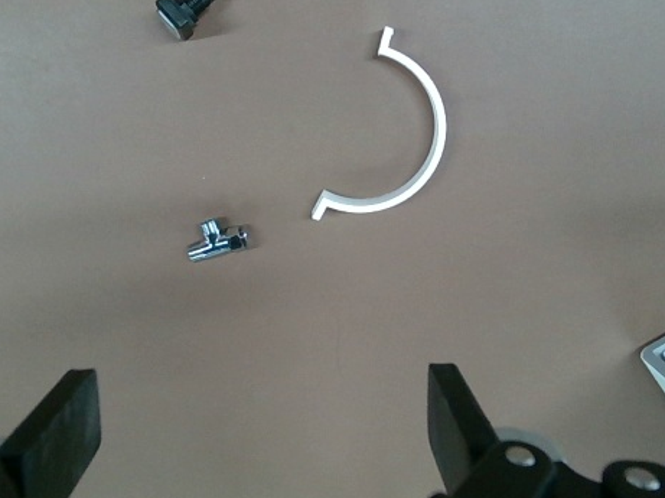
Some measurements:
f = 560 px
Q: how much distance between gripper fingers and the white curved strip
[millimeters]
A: 383
